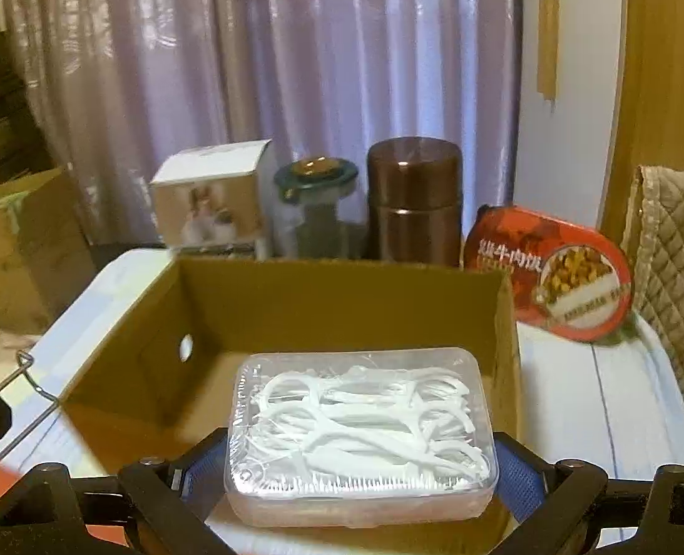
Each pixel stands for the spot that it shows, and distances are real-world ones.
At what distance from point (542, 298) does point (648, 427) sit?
190 mm

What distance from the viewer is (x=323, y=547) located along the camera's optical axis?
1.035 feet

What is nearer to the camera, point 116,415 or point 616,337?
point 116,415

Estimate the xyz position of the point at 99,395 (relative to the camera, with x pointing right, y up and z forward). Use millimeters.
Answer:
(-203, -93, 343)

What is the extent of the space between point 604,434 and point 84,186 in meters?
1.91

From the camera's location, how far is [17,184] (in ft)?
3.70

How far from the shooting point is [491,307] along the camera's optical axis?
0.41 metres

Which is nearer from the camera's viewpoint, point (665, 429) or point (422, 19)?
point (665, 429)

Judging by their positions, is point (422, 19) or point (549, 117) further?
point (422, 19)

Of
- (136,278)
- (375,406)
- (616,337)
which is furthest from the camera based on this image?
(136,278)

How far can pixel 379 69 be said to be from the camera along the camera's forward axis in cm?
125.7

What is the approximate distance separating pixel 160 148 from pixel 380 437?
165.1 centimetres

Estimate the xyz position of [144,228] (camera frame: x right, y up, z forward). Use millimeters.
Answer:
(-786, 209, 1750)

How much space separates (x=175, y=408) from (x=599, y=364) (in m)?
0.46

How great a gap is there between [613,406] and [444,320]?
19.9cm

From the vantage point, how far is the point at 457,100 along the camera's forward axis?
1.28 metres

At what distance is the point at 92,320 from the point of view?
0.60 metres

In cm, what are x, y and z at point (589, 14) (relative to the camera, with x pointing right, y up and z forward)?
(34.9, 39.5, 53.3)

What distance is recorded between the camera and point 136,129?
1.51 m

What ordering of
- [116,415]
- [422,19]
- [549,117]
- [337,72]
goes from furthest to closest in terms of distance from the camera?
[337,72] > [422,19] > [549,117] > [116,415]

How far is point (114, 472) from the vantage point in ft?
1.08

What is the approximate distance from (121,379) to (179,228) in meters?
0.23

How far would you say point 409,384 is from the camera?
5.13 inches
